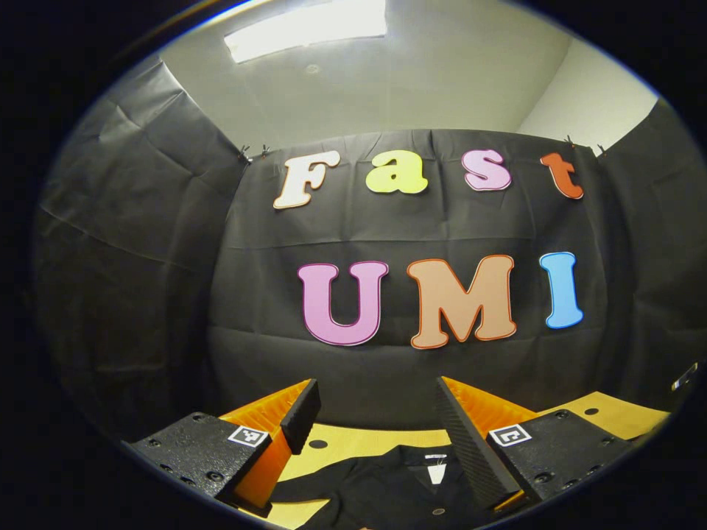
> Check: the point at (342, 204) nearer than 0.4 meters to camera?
no
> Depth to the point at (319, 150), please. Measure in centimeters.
97.1 centimeters
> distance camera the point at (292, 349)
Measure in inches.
27.2 inches
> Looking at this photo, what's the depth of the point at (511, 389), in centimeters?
48.1 centimeters
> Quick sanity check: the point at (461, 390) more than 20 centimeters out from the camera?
no
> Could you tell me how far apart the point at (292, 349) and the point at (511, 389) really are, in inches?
27.7 inches
